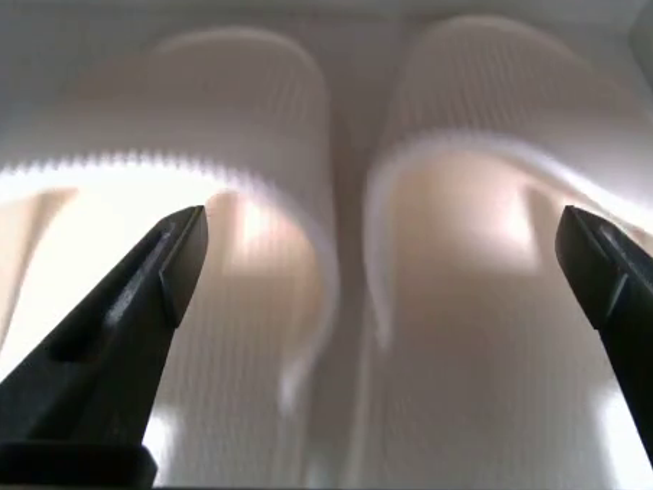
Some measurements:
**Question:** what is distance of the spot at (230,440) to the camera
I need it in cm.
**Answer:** 16.2

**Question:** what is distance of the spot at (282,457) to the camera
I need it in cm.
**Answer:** 16.2

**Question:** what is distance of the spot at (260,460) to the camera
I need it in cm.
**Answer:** 16.1

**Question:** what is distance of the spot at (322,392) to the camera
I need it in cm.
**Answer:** 17.6

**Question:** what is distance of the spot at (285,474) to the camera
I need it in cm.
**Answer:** 16.0

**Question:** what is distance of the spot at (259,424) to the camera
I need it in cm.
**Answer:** 16.6

